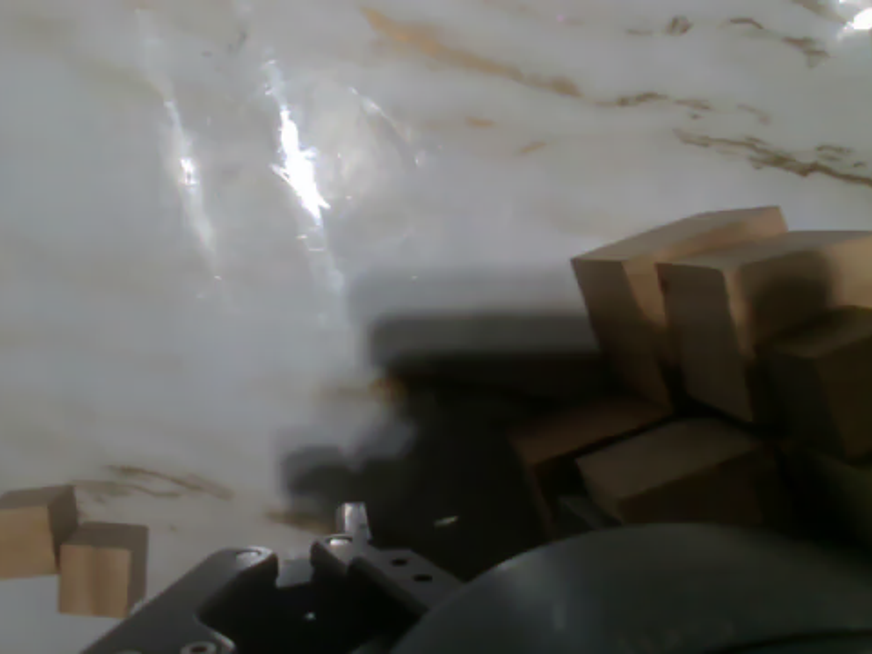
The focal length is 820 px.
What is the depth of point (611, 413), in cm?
31.7
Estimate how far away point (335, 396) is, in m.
0.347
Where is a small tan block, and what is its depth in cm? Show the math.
Location: (28, 520)
Opposite edges: (24, 491), (34, 574)
Apparent span = √((34 − 24)² + (574 − 491)²) = 84 px
Physical span ≈ 3.4 cm
Depth = focal length × physical span / apparent span = 820 × 3.4 / 84 = 33.2 cm
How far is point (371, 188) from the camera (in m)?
0.339
